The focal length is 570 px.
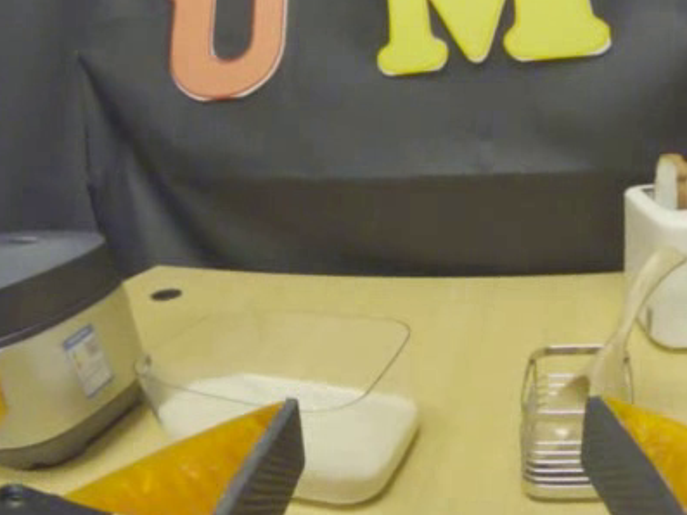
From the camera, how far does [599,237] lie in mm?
761

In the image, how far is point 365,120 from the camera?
2.828 feet

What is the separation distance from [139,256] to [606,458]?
1179 millimetres

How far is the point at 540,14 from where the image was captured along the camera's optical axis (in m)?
0.673

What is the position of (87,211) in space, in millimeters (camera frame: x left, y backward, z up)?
(577, -1156, 92)

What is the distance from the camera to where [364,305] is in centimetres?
82.2

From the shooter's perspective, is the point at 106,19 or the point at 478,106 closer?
the point at 478,106

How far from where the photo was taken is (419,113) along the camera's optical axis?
0.816 m

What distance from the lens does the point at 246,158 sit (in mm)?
983

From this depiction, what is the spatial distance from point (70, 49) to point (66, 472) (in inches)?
42.92

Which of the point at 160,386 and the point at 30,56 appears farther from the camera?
the point at 30,56

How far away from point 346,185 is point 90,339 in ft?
1.783

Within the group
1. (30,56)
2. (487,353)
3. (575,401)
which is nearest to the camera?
(575,401)

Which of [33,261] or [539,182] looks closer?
[33,261]

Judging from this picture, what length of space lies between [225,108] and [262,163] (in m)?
0.143

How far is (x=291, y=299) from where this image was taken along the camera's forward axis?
87.4 centimetres

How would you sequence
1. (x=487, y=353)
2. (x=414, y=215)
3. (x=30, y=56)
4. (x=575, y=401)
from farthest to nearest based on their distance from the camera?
(x=30, y=56) → (x=414, y=215) → (x=487, y=353) → (x=575, y=401)

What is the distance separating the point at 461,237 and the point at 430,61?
1.038ft

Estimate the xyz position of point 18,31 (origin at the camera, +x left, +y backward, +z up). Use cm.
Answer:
(75.9, -99.9, 51.3)

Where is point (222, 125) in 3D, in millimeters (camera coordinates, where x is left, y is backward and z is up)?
(231, -994, 269)

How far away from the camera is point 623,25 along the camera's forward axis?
0.617 meters

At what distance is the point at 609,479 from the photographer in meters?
0.124

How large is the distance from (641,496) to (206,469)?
0.099 m
